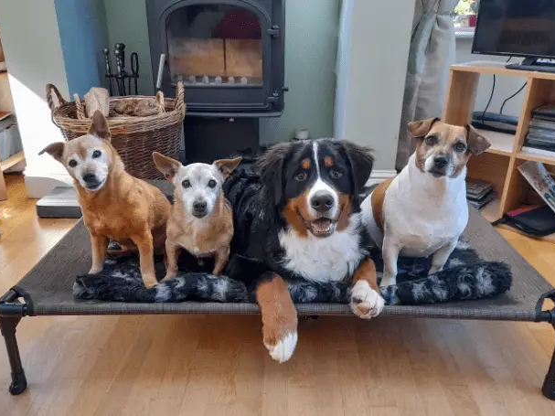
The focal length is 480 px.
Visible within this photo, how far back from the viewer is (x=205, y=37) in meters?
2.92

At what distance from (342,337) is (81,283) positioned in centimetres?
89

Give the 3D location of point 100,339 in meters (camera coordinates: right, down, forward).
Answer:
(-0.63, 0.47, 1.71)

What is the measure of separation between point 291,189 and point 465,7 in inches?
102

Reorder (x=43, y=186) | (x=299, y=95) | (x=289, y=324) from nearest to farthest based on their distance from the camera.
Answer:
(x=289, y=324) → (x=43, y=186) → (x=299, y=95)

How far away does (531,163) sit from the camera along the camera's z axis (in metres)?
2.54

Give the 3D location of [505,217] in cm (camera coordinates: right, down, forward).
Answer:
(123, 5, 258)

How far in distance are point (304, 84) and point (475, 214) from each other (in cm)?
162

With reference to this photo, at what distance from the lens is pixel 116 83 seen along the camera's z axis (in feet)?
10.6

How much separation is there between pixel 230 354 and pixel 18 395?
25.5 inches

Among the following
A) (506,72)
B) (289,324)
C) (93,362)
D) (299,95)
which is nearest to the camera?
(289,324)

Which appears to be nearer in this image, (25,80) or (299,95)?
(25,80)

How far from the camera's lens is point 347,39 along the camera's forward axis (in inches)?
106

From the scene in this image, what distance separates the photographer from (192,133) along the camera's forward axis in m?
3.05

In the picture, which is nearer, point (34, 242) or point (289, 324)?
point (289, 324)

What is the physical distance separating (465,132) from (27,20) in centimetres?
227

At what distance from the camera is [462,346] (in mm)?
1677

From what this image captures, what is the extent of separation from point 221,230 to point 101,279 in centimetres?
40

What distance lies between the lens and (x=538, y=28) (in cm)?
237

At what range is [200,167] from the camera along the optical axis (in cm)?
153

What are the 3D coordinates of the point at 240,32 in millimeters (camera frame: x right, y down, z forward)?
(-225, -1054, 2898)

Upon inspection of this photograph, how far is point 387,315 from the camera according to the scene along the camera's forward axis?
1431 mm

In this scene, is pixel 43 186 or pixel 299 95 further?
pixel 299 95
